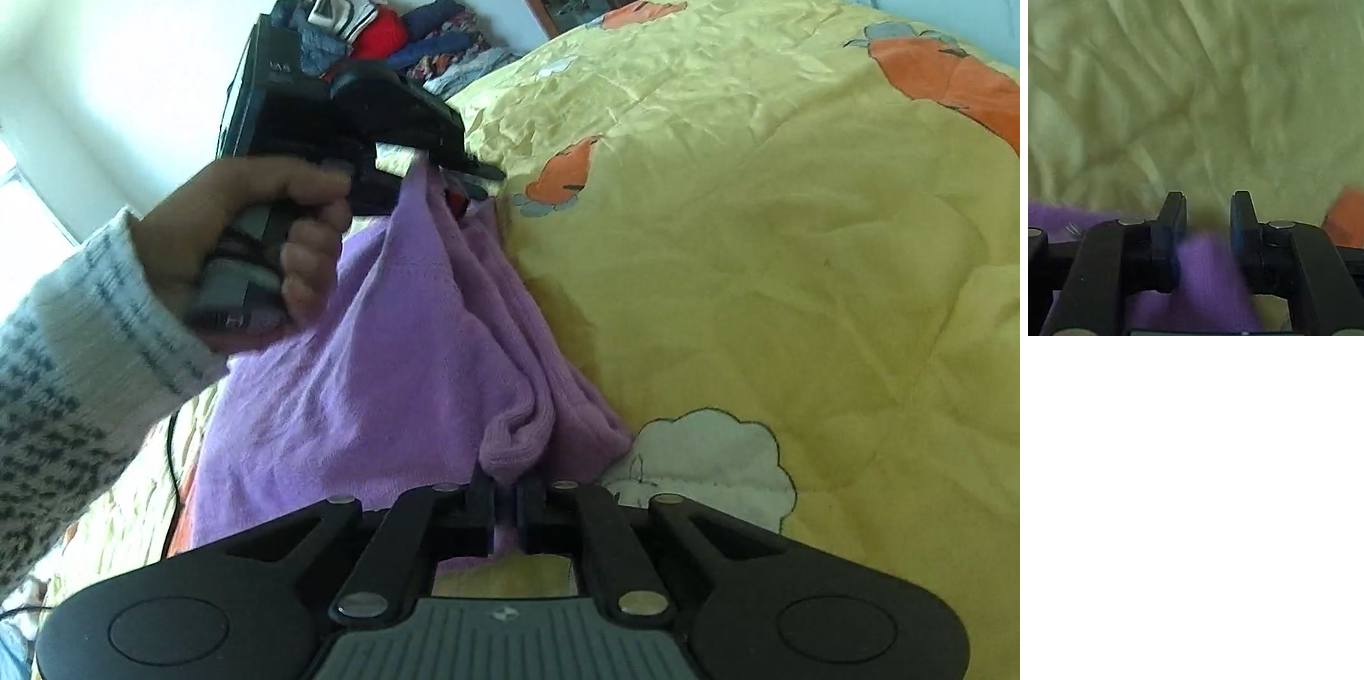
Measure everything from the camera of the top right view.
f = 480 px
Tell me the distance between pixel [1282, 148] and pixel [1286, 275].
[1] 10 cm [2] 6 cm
1
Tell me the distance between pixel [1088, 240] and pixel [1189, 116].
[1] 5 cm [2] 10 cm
2
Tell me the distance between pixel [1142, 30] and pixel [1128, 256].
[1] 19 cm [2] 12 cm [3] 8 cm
2
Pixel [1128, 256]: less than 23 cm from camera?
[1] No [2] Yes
2
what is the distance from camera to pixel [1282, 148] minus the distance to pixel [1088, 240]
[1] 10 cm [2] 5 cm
1
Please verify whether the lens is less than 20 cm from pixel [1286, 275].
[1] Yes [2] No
1
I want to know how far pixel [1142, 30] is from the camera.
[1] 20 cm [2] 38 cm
1
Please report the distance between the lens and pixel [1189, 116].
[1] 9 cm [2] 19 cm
2
